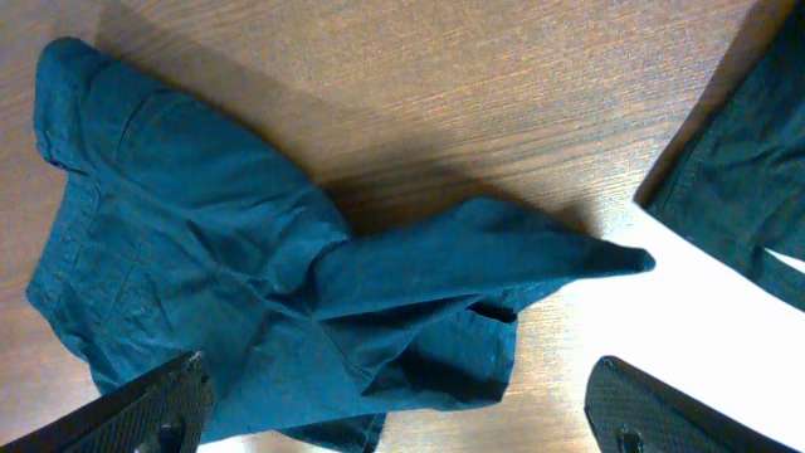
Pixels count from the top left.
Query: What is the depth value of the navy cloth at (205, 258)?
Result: 34.9 cm.
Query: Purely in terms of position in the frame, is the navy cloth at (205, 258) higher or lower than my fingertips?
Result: Higher.
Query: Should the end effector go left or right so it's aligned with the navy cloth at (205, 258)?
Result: Left.
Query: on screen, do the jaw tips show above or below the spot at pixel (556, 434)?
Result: Above.
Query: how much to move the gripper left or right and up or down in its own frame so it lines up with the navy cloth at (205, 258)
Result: 16.7 cm to the left and 10.0 cm down.
